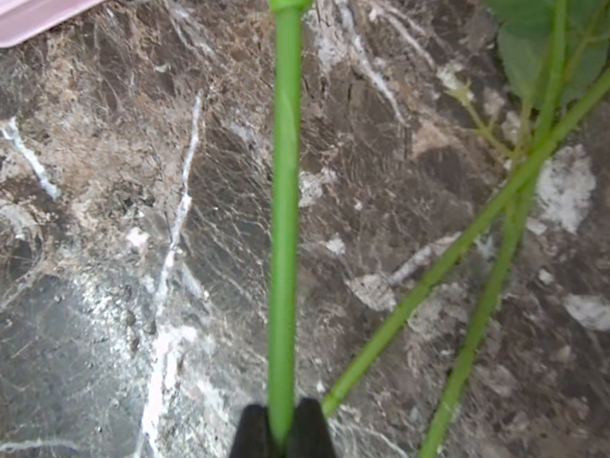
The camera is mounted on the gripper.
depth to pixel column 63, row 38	0.215 metres
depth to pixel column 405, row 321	0.203 metres
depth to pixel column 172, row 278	0.208 metres
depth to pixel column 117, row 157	0.211 metres
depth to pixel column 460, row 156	0.204 metres
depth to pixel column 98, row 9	0.214 metres
